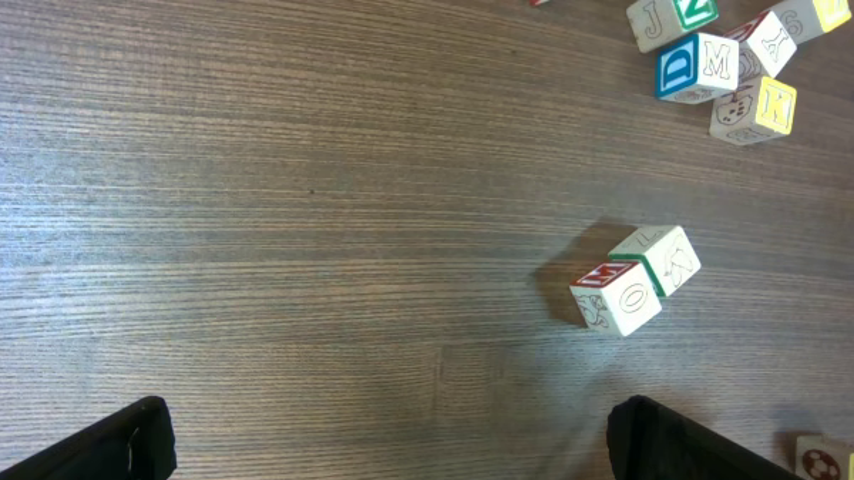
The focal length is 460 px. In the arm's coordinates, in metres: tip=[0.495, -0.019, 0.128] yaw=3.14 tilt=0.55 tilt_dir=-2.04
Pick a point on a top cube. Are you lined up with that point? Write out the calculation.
Top cube: at (665, 23)
Going straight down, the gripper lands at: (322, 333)
Offset right in the image ≈ 0.190 m
Offset up in the image ≈ 0.174 m
Image right, in the arm's axes = (cos(yaw), sin(yaw)) = (cos(3.14), sin(3.14)) = (-1.000, 0.002)
Image up, in the arm's axes = (-sin(yaw), cos(yaw)) = (-0.002, -1.000)
Move = offset right × image right + offset up × image up = 0.190 × (-1.000, 0.002) + 0.174 × (-0.002, -1.000) = (-0.190, -0.174) m
Target = tip + move = (0.495, -0.019) + (-0.190, -0.174) = (0.305, -0.193) m
Distance to move = √((-0.190)² + (-0.174)²) = 0.258 m
Lined up (within 0.02 m)? 0.258 ≥ 0.02, so no
